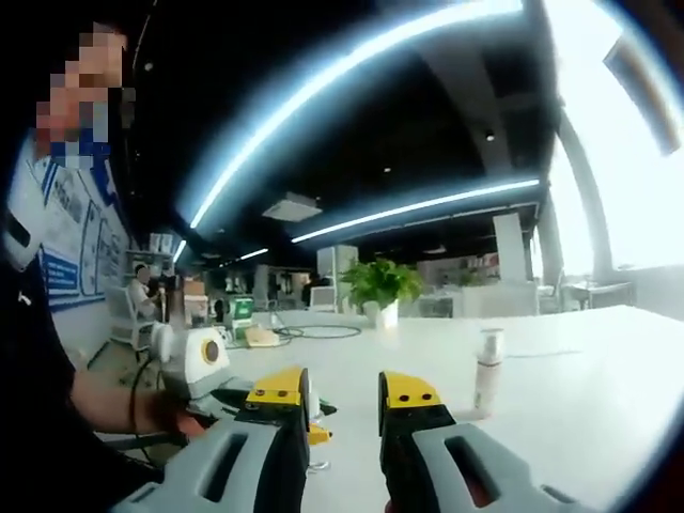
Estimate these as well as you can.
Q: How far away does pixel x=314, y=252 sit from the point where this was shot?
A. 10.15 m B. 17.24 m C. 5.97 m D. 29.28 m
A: C
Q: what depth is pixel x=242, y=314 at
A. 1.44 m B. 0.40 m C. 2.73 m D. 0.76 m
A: D
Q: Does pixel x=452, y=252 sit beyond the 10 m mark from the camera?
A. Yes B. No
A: B
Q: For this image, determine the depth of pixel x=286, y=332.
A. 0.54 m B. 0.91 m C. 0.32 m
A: B
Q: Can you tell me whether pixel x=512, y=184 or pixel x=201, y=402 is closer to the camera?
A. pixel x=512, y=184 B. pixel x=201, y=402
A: B
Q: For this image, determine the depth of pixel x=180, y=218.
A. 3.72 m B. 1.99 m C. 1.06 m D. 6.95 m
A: A
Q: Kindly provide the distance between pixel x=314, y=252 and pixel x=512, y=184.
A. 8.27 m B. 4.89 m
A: B
